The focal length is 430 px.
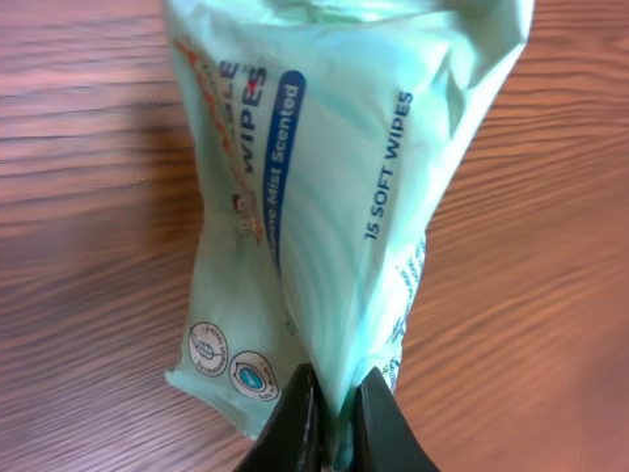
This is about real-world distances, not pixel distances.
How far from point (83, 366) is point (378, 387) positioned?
0.476 feet

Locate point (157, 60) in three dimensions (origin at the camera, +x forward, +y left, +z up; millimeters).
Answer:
(176, 64, 72)

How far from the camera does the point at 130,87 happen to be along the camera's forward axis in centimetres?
17.3

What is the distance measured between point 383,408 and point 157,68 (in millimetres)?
162

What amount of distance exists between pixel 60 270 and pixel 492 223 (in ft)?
0.792

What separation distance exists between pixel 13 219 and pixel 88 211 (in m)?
0.024

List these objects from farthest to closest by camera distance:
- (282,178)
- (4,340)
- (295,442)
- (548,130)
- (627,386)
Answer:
1. (627,386)
2. (548,130)
3. (4,340)
4. (282,178)
5. (295,442)

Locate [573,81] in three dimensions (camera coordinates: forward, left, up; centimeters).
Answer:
(29.8, -18.9, 11.3)

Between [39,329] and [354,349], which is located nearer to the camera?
[354,349]

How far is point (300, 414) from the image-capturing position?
7.0cm

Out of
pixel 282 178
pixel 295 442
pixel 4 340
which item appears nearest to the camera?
pixel 295 442

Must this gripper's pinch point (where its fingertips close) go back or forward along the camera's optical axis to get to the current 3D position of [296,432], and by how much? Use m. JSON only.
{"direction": "back", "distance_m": 0.030}

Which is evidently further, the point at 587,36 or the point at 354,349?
the point at 587,36

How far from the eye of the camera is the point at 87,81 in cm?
16.6

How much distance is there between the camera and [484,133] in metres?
0.263

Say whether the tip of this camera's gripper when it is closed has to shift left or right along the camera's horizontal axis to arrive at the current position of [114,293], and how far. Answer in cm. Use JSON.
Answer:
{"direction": "left", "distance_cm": 8.7}

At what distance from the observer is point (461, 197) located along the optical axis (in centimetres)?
26.0

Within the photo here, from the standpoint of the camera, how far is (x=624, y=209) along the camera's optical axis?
0.345 meters

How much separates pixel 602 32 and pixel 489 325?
23.9 cm

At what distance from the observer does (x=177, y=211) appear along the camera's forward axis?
7.34 inches

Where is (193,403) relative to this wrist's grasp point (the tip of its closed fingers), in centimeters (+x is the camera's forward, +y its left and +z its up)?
(10.4, 6.0, -4.2)

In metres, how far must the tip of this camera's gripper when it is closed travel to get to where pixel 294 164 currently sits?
0.050

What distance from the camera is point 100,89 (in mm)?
169

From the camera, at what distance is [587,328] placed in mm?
338

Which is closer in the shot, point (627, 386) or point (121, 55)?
point (121, 55)

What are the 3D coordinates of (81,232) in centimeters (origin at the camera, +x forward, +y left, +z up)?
(17.1, 9.1, 0.1)

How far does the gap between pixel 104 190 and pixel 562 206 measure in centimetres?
30.1
